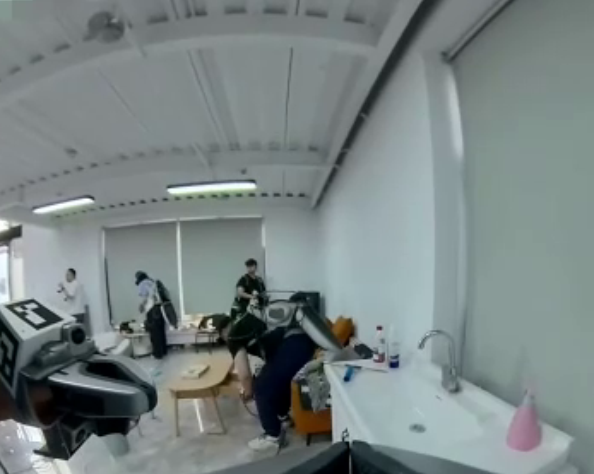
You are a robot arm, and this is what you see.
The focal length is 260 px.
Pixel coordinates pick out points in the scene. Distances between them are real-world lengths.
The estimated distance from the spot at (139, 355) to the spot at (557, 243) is 18.3 feet.
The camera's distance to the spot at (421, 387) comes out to 2.8 feet.
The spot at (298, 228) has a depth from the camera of 14.7 feet.
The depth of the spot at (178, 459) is 4.5 feet.
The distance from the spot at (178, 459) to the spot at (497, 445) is 6.6 feet.
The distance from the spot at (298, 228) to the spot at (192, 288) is 6.6 feet.
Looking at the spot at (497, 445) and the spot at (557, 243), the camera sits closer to the spot at (497, 445).
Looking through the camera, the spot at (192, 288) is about 13.8 feet away.
